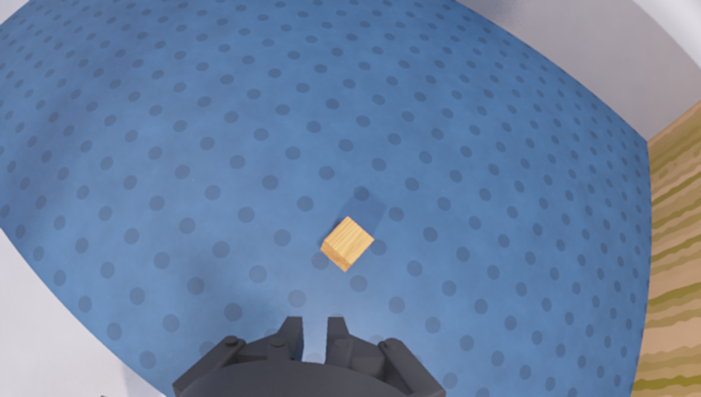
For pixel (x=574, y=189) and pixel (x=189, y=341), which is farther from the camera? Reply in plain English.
It's pixel (x=574, y=189).

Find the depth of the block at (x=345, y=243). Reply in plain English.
Roughly 14.0 inches from the viewpoint.

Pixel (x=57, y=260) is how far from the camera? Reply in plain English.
12.2 inches from the camera.

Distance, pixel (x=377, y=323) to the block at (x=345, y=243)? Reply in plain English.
My estimate is 3.8 inches.

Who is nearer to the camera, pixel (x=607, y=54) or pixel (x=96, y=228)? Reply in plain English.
Pixel (x=96, y=228) is nearer the lens.

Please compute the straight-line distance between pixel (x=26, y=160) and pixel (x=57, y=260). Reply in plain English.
Estimated: 6.7 inches.

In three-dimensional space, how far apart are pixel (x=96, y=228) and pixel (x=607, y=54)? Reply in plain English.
The distance is about 37.1 inches.

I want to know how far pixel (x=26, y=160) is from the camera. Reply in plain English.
Pixel (x=26, y=160) sits about 13.5 inches away.

